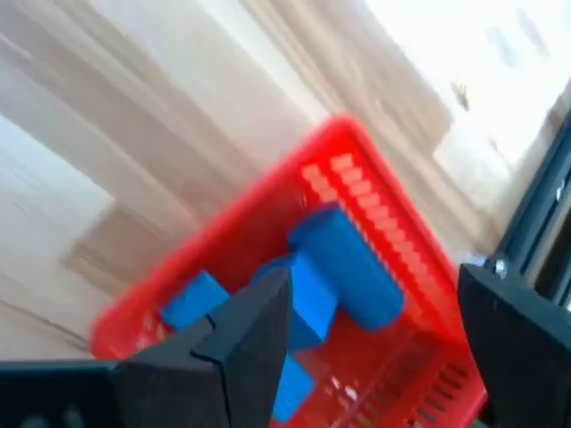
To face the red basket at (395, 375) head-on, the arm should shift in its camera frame down.
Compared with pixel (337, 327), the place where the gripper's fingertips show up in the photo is higher.
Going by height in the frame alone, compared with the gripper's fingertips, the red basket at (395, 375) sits lower.
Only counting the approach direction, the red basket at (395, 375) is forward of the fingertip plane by 8.1 cm.
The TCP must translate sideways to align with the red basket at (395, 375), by 1.9 cm right.
